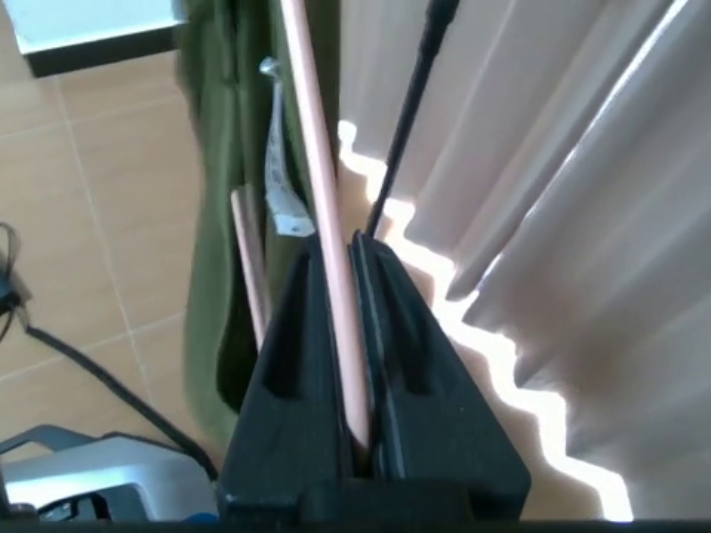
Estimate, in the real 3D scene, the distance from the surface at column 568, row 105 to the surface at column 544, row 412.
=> 26.1 inches
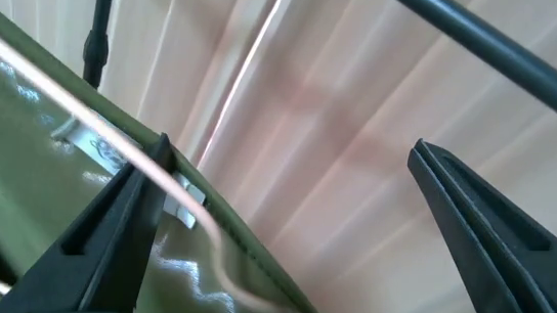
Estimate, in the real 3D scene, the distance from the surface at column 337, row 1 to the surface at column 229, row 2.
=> 7.5 inches
